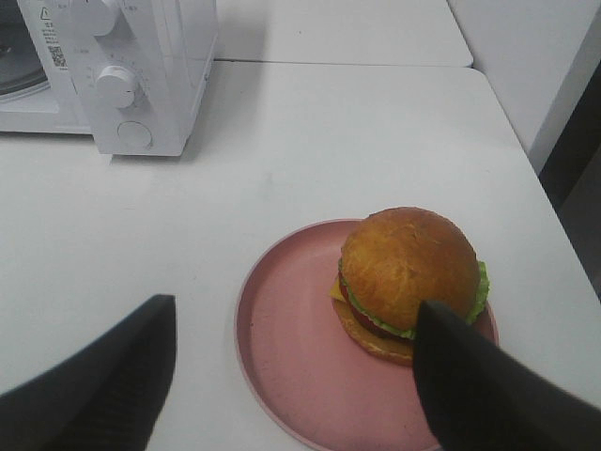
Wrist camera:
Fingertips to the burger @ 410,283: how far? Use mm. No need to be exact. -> 211 millimeters
